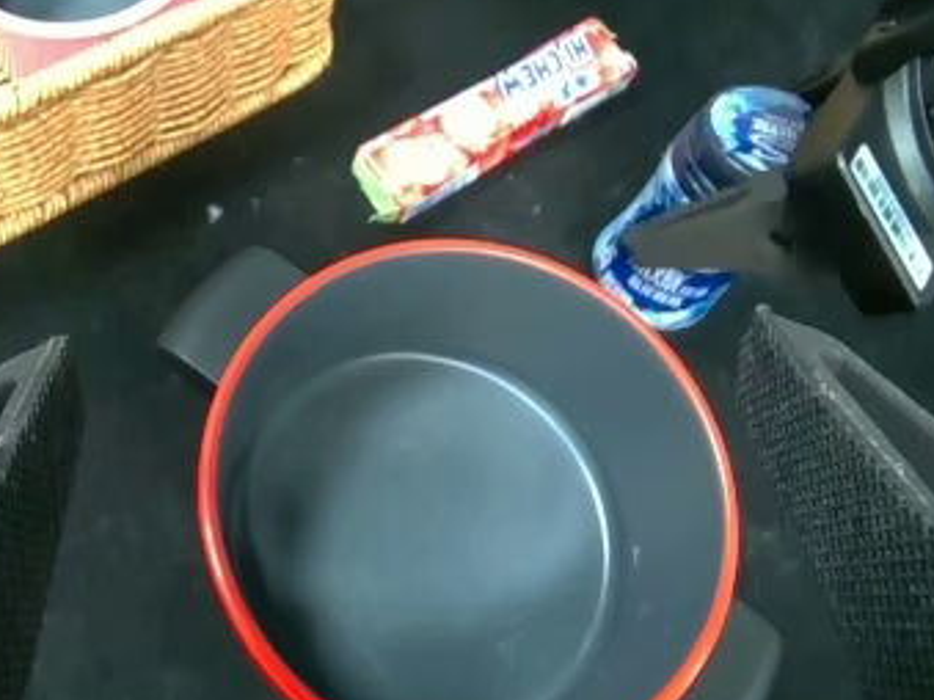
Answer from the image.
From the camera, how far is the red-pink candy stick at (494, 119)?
34cm

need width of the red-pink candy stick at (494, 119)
3cm

